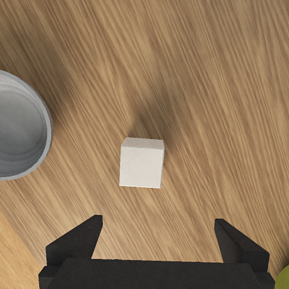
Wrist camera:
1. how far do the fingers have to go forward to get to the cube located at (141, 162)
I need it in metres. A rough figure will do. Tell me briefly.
The approach depth from the fingertips to the cube located at (141, 162) is about 0.03 metres.
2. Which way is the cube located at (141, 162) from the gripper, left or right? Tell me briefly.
The lateral correction needed for the cube located at (141, 162) is to the left.
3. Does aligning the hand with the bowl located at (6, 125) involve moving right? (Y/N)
N
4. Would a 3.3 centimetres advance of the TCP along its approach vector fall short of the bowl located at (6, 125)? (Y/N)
Y
